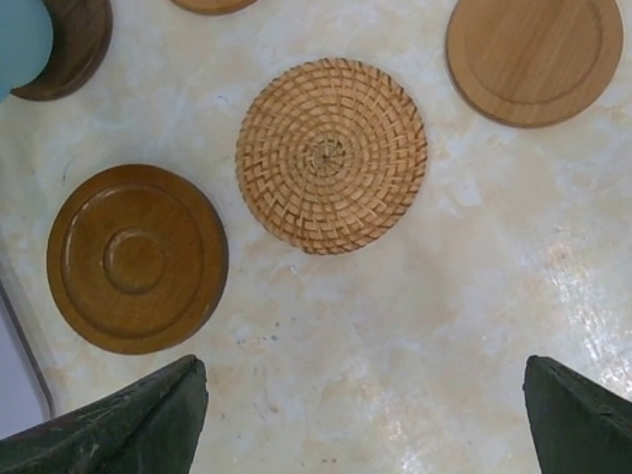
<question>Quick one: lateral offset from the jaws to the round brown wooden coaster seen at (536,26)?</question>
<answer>8.6 cm right</answer>
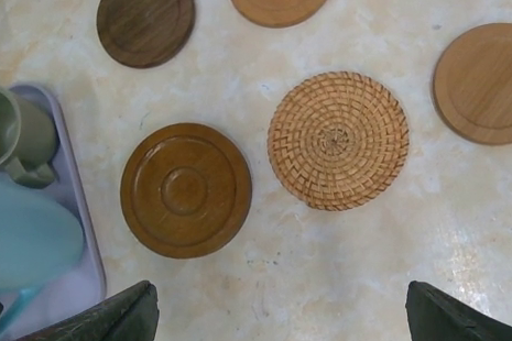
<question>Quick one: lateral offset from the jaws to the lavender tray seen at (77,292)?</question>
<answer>17.9 cm left</answer>
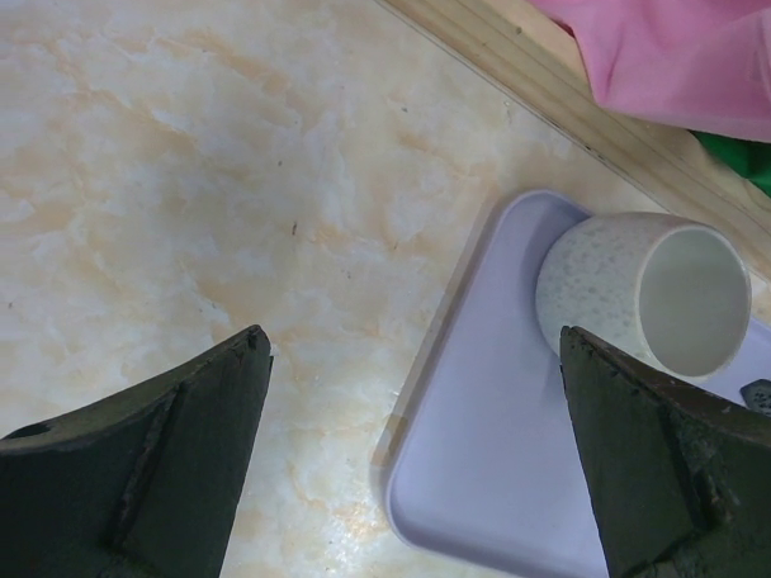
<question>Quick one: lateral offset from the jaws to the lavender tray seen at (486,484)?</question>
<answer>4.3 cm right</answer>
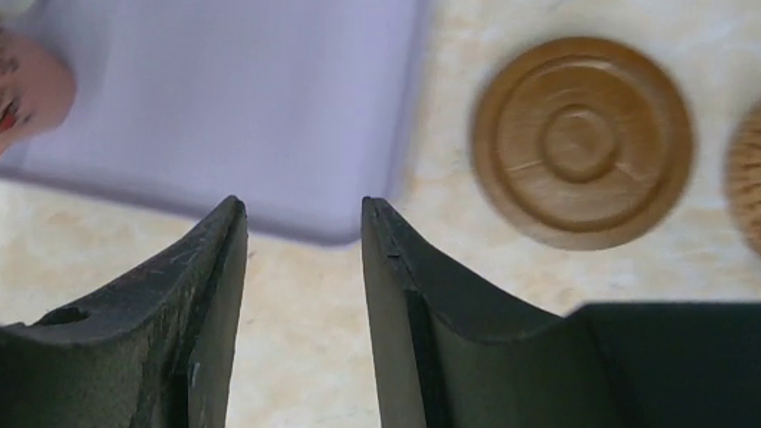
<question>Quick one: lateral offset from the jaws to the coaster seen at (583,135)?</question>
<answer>14.0 cm right</answer>
